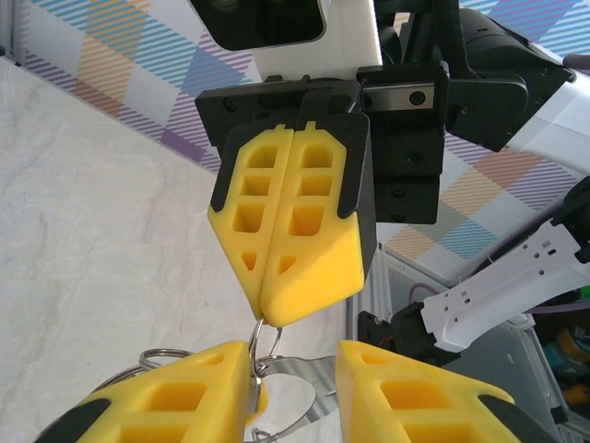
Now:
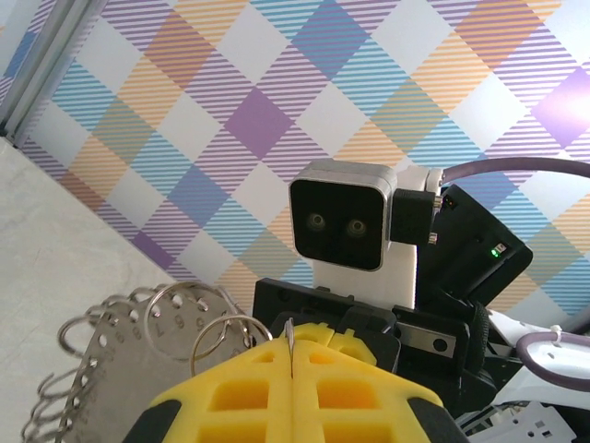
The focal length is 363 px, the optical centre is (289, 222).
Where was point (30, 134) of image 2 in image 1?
[27, 46]
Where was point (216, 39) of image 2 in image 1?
out of view
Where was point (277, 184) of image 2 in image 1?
hidden
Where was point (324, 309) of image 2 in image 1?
moved
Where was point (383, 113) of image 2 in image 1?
out of view
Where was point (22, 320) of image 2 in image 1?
[84, 232]
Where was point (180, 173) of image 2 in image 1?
[186, 59]
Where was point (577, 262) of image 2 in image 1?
out of view
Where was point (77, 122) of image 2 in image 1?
[66, 22]
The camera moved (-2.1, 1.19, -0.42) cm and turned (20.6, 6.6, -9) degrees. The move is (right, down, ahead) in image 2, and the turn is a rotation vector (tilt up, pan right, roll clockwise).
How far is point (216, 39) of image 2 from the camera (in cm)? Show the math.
In image 1: out of view, so can't triangulate
Depth by eye ≈ 58.6 cm
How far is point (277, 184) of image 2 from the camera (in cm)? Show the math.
In image 1: hidden, so can't triangulate
Depth by eye ≈ 65.1 cm
